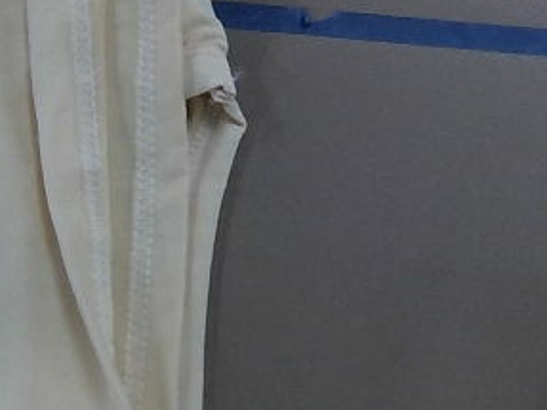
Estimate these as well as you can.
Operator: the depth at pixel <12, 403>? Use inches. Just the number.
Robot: 11.6
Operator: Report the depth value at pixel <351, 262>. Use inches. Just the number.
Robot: 11.7
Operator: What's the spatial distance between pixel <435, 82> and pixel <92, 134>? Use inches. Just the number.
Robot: 4.7
